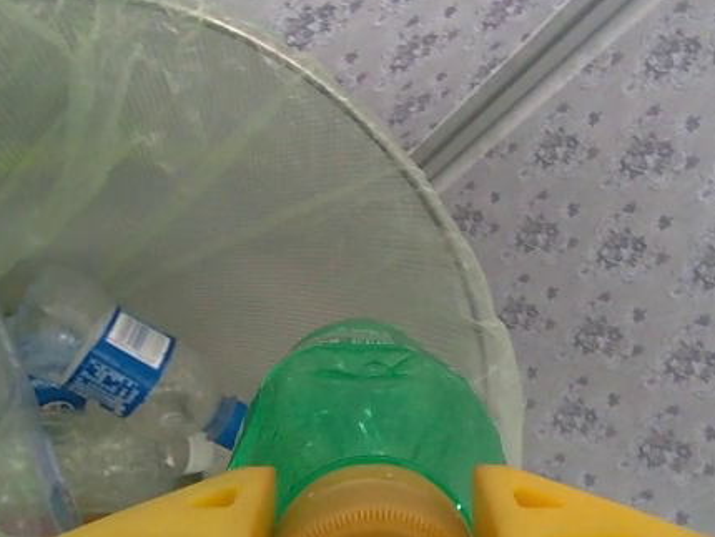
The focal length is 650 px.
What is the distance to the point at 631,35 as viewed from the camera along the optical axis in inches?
22.43

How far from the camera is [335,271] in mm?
370

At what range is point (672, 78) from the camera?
21.57 inches

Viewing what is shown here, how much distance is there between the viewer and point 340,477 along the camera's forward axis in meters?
0.09

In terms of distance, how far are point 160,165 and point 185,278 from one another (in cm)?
9.4

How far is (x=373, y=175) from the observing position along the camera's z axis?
343 millimetres

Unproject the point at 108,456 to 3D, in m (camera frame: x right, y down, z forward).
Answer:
(-0.134, 0.102, 0.354)

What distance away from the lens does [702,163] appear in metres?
0.54

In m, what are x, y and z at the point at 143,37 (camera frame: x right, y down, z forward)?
(-0.095, -0.103, 0.287)

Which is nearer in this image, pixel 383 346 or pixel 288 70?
pixel 383 346

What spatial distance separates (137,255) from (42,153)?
0.380 feet

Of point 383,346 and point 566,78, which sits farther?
point 566,78

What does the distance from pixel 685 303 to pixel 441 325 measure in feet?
1.12

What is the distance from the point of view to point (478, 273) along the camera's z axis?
1.038 ft

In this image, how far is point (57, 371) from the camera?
0.36 metres

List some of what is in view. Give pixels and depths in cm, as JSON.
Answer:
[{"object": "green bottle", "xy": [368, 408], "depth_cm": 11.7}, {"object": "bin", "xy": [321, 92], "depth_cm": 33.1}]

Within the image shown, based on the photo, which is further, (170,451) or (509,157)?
(509,157)

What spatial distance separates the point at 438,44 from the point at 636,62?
0.587ft
